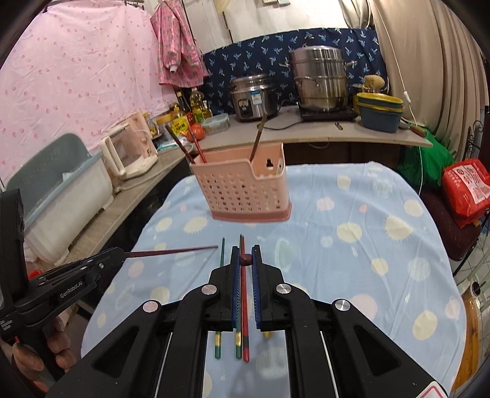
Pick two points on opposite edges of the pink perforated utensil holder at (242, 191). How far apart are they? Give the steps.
Actual size ≈ 16.1 cm
Edge pixels: (235, 148), (246, 221)
Size in pixels = sqrt((246 - 235)^2 + (221 - 148)^2) = 74 px
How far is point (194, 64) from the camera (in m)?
0.949
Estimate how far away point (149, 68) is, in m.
0.882
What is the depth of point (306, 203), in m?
0.412
